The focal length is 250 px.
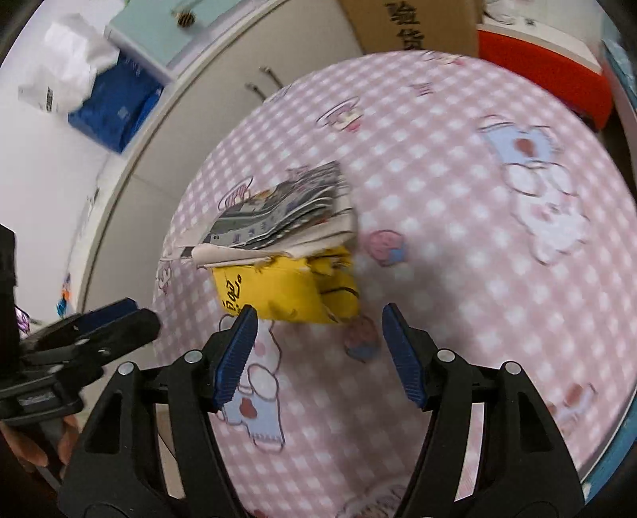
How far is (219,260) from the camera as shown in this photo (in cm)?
13.7

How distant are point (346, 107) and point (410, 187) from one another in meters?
0.124

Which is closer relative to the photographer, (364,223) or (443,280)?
(443,280)

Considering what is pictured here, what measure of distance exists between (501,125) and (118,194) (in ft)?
2.064

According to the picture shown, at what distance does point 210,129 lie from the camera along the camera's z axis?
1.651 feet

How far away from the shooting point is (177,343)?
0.237 metres

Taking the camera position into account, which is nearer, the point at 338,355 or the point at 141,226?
the point at 338,355

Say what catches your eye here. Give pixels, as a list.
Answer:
- blue bag (115,108)

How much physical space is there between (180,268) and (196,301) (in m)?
0.059

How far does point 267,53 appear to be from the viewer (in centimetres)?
51.1

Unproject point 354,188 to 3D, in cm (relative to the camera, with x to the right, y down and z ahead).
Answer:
(2.9, -4.7, 19.8)

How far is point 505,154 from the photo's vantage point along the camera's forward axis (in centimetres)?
14.7

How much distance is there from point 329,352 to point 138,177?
1.691 feet

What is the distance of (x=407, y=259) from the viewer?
16.2 cm

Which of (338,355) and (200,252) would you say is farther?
(338,355)

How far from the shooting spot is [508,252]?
13.1 cm

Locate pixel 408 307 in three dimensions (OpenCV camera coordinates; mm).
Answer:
(59, 41, 152)

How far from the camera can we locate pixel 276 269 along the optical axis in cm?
12.9
